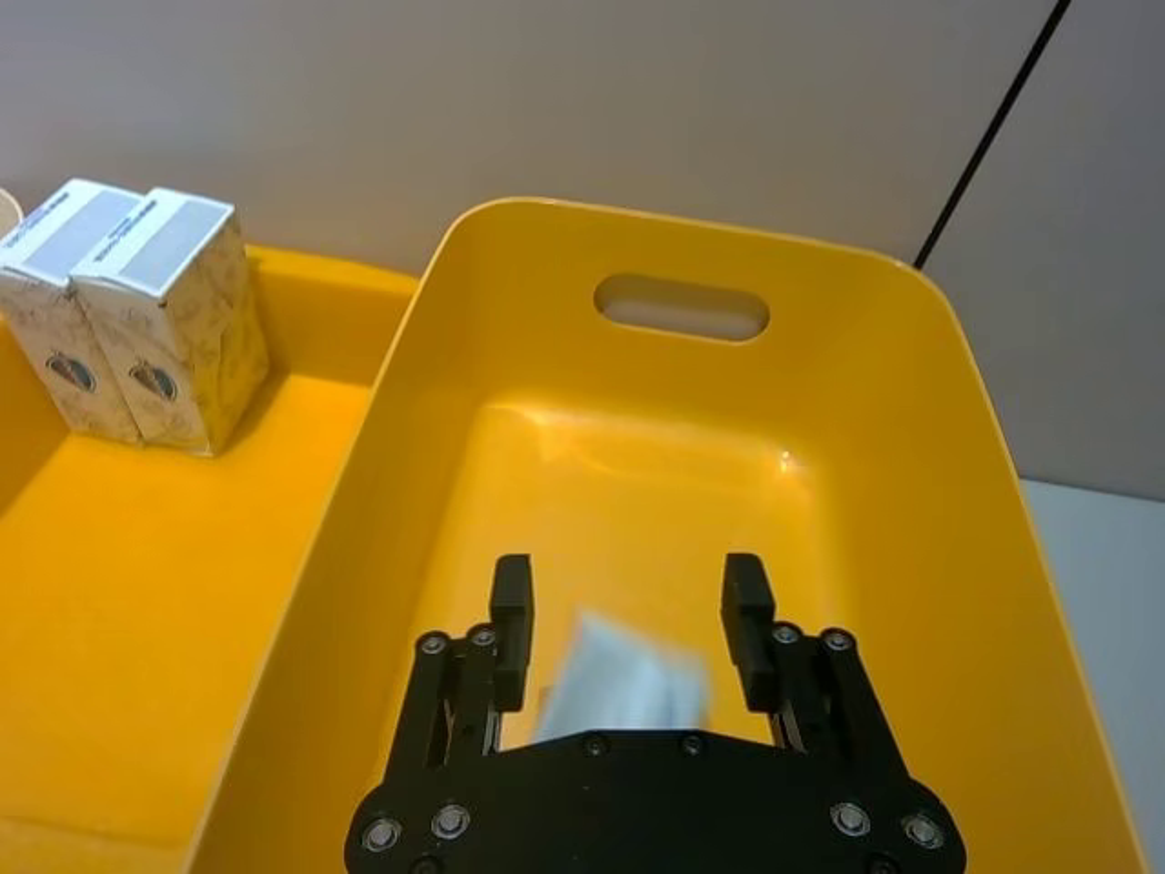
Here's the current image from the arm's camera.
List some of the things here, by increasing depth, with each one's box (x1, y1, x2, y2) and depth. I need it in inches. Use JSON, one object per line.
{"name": "small cardboard box", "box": [73, 189, 268, 453], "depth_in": 10.3}
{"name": "small cardboard box", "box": [0, 178, 142, 442], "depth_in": 10.6}
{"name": "yellow plastic bin", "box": [0, 249, 415, 874], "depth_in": 11.5}
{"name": "white object", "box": [1025, 481, 1165, 872], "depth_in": 14.3}
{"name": "yellow plastic bin", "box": [189, 200, 1143, 874], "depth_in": 14.6}

